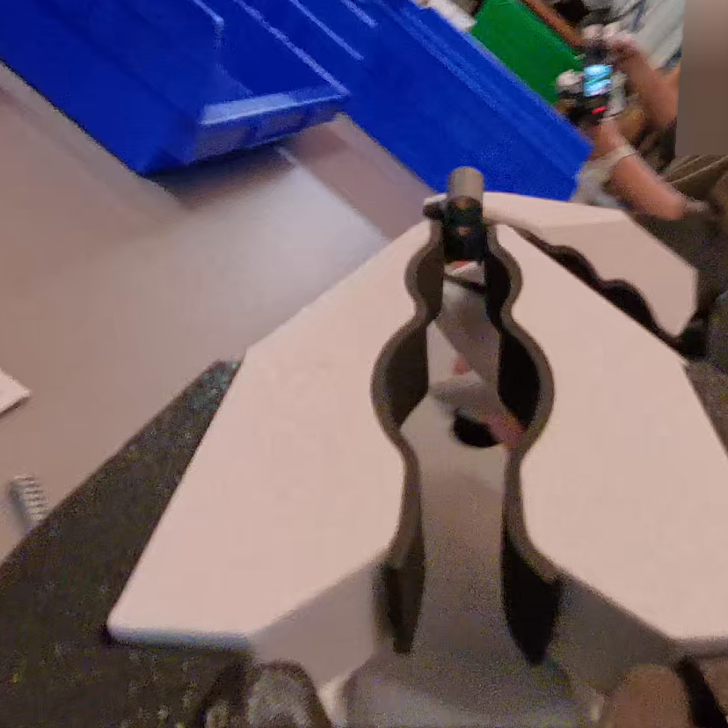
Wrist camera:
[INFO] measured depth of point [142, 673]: 6.7 centimeters
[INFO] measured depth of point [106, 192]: 37.0 centimeters
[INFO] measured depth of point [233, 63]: 54.0 centimeters
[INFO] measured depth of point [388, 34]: 60.8 centimeters
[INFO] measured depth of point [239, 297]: 37.4 centimeters
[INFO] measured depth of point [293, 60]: 52.1 centimeters
